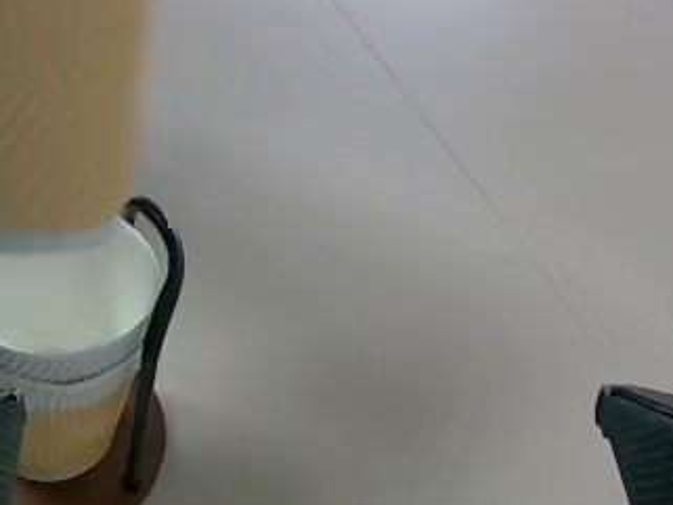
Operator: Find the distance between the spot at (418, 143) and the camera. Reply in plain English.
Robot: The depth is 60.7 centimeters.
Operator: Find the distance between the spot at (416, 45) and the camera. Reply in plain English.
Robot: The depth is 70.3 centimeters.
Operator: Find the distance between the spot at (13, 118) and the camera. Reply in plain English.
Robot: The depth is 20.0 centimeters.
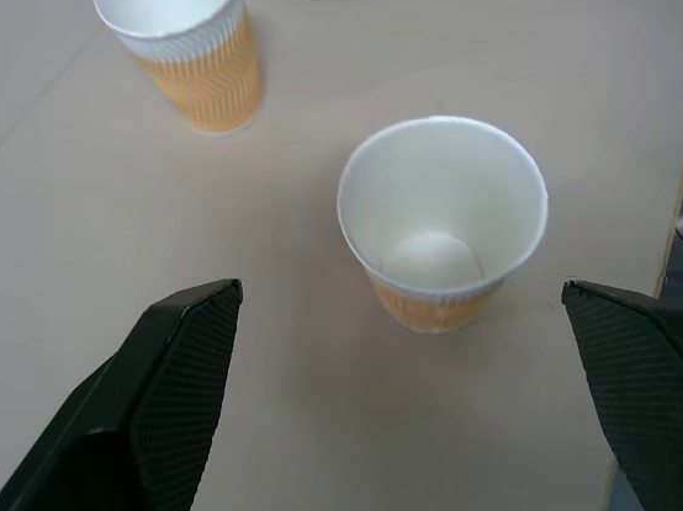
Operator: Find the distance between the spot at (64, 102) and the camera. Reply in plain English.
Robot: The depth is 33.8 centimeters.
Operator: Find the distance between the spot at (467, 434) and the camera. Reply in plain English.
Robot: The depth is 21.7 centimeters.
Operator: Find the distance between the spot at (327, 349) and the camera. Reply in plain English.
Robot: The depth is 23.9 centimeters.
